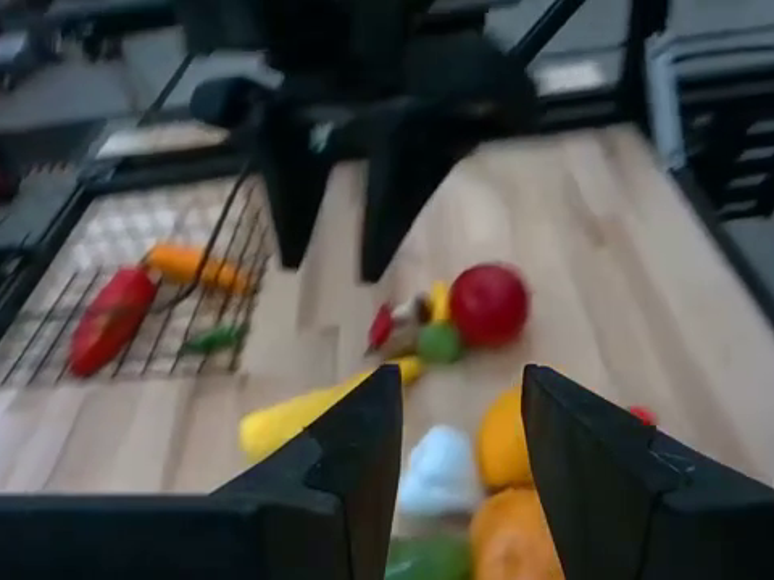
Tap the yellow vegetable at column 173, row 260 on its left side, camera view. Does the yellow vegetable at column 173, row 260 end up farther or closer, relative to the small red fruit at column 487, row 289?
Answer: Closer
Between the small red fruit at column 487, row 289 and the yellow vegetable at column 173, row 260, which would max() with key set to pixel x return, the yellow vegetable at column 173, row 260 or the small red fruit at column 487, row 289?
Answer: The small red fruit
